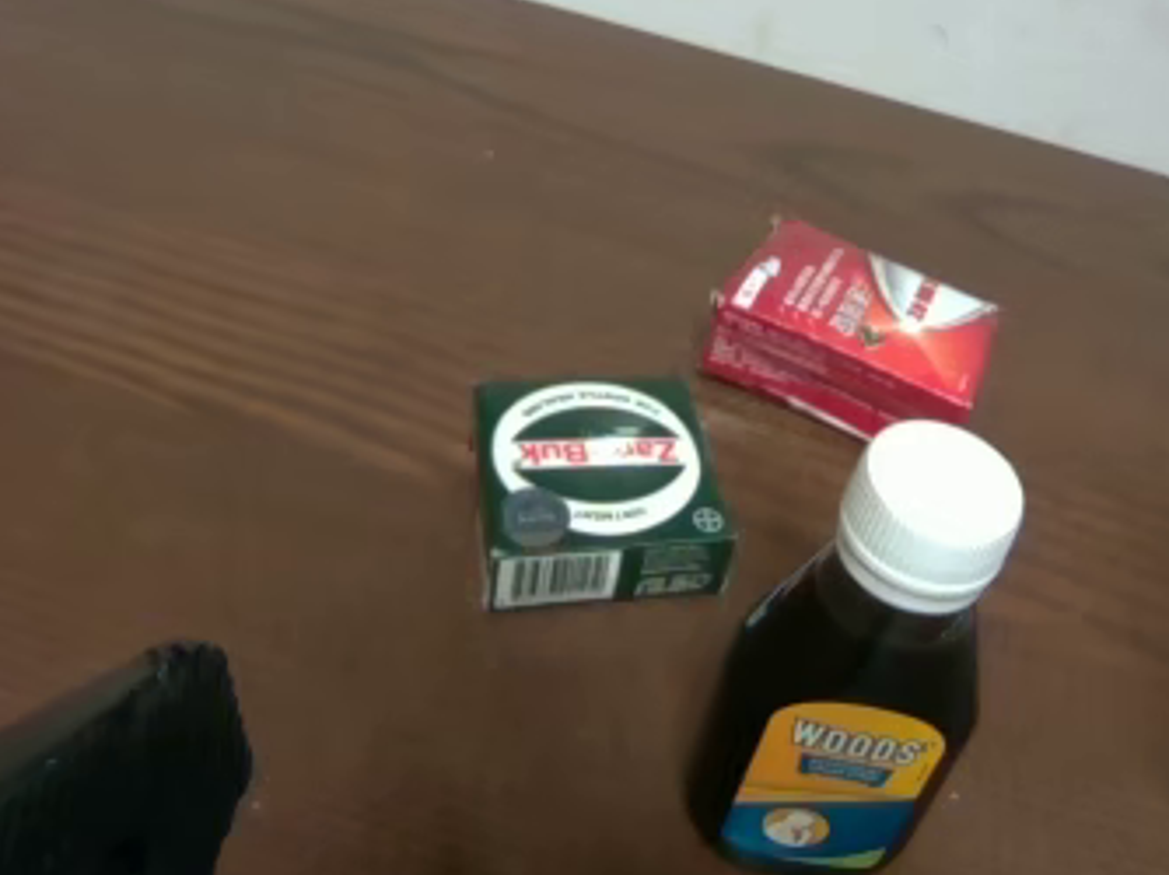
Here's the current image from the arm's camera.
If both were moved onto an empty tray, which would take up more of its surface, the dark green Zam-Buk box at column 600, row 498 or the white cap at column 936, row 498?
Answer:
The dark green Zam-Buk box.
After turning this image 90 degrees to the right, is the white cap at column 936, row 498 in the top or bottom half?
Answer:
Bottom.
